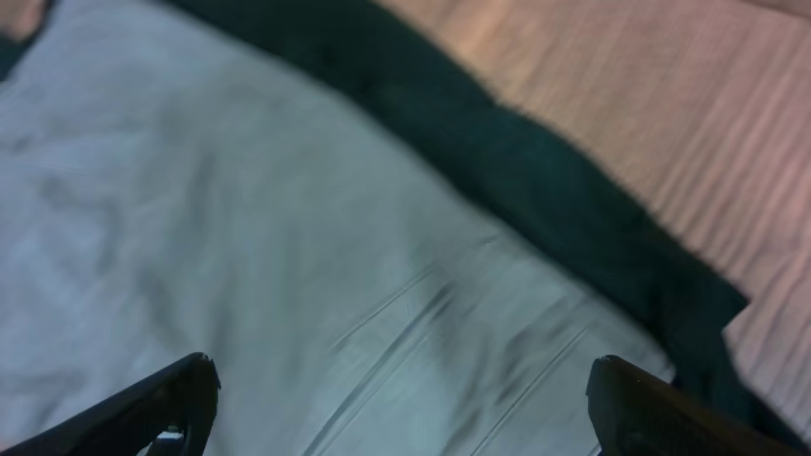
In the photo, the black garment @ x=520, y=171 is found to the right of the gripper.
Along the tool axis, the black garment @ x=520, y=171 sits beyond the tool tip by 0.15 m.
